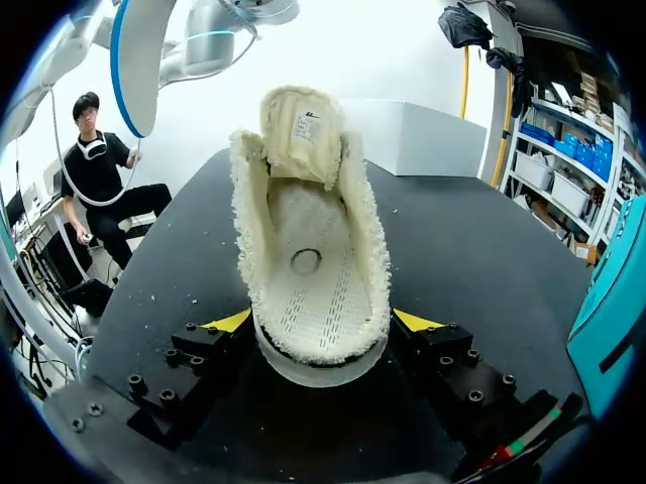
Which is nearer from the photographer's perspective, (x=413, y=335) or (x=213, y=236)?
(x=413, y=335)

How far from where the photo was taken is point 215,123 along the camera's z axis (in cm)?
121.0

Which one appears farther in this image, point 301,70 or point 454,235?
point 301,70

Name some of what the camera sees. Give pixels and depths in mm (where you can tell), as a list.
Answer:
- folded-back tongue (304, 132): 155 mm
- sneaker (318, 273)

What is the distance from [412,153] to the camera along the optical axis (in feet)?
1.154

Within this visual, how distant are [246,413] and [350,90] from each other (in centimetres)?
166.1

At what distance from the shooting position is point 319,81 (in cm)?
118.5

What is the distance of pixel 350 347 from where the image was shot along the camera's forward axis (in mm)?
75

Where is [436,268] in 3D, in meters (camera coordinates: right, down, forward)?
(0.097, 0.025, 0.167)

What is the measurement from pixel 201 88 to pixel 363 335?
5.570 feet

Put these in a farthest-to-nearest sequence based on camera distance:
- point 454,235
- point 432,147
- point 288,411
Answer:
1. point 432,147
2. point 454,235
3. point 288,411

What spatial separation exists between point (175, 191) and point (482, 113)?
2.806 meters

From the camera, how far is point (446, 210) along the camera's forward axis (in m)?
0.264

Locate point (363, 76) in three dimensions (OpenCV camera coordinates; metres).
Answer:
(0.282, -1.180, 1.182)

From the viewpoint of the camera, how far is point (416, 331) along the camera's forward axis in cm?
8.1

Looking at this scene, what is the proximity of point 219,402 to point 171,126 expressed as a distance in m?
1.755

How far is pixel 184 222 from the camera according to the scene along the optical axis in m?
0.221

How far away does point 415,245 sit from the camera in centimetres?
19.4
